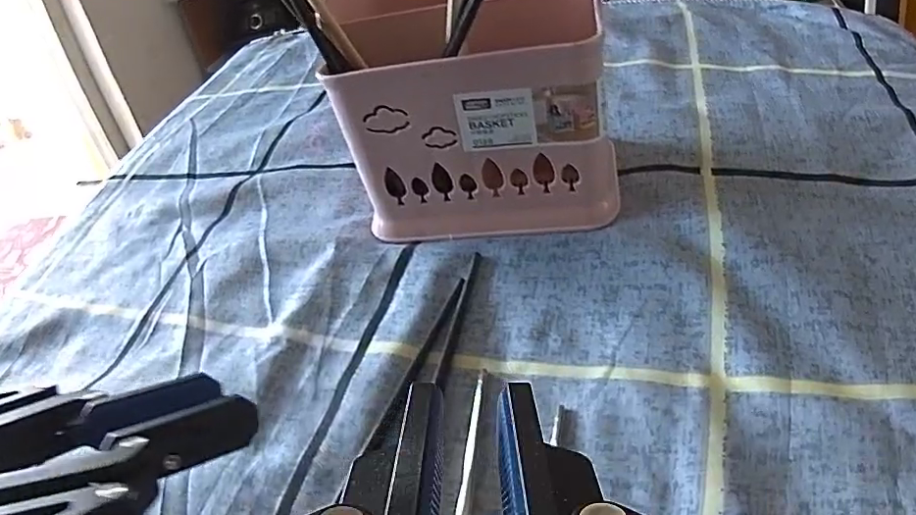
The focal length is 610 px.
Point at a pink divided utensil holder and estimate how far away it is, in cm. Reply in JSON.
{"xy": [531, 166], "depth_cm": 31.5}
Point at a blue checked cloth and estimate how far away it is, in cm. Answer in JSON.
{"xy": [825, 338], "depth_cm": 23.4}
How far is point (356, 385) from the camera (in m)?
0.276
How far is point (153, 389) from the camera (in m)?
0.186
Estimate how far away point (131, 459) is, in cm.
14.5
